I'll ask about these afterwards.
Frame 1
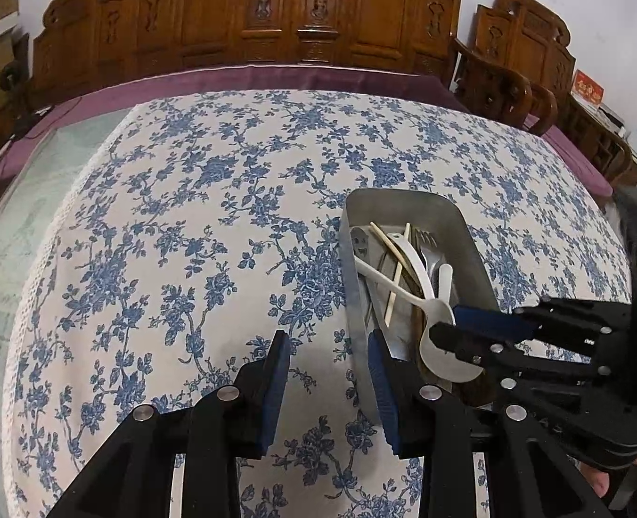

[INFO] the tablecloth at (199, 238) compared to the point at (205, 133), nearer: the tablecloth at (199, 238)
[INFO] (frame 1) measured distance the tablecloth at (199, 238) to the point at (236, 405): 24.4 cm
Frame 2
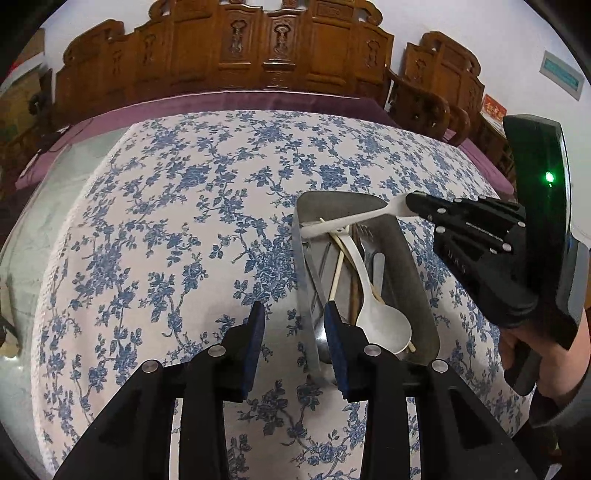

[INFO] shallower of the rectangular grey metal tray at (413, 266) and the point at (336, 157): the rectangular grey metal tray at (413, 266)
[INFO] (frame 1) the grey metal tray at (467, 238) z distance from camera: 25.5 cm
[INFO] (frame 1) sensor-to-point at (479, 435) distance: 6.1 cm
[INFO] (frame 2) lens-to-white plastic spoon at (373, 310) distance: 21.8 cm
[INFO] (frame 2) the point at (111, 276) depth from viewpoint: 21.6 cm
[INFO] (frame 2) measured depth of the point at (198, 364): 7.2 cm
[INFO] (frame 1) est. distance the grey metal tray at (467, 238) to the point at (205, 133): 40.2 cm
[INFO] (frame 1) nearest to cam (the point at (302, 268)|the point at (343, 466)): the point at (343, 466)
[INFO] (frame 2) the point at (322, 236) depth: 28.7 cm
